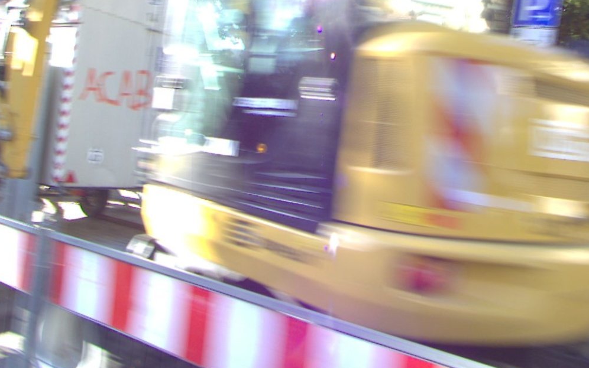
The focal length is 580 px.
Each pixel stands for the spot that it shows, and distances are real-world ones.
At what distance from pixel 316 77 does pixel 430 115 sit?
0.46m

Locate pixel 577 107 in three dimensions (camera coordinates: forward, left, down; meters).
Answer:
(2.17, -1.09, -0.28)

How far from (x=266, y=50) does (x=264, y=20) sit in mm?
143

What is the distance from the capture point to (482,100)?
194 centimetres

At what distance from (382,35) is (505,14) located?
0.52 meters

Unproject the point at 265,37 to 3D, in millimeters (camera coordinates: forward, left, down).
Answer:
(2616, 129, -640)

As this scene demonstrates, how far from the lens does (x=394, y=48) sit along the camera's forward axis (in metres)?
2.03

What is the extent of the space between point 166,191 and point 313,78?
1234 mm

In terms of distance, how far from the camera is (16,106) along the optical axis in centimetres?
483

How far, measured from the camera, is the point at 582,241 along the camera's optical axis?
7.31 feet

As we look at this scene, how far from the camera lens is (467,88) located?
1.90 metres

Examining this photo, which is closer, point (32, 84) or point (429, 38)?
point (429, 38)

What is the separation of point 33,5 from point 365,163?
379 centimetres

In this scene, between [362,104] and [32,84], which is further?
[32,84]

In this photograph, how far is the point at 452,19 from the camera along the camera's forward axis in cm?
213

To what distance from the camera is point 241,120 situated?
2502 mm

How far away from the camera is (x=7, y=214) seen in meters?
6.15

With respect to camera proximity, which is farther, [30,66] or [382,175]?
[30,66]

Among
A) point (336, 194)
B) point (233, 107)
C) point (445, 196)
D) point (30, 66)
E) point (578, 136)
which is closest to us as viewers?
point (445, 196)

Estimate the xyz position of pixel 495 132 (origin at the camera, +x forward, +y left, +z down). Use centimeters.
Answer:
(201, -71, -18)

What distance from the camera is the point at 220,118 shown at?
2524mm

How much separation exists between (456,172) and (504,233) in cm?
32

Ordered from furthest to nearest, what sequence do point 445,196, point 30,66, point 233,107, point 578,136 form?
1. point 30,66
2. point 233,107
3. point 578,136
4. point 445,196
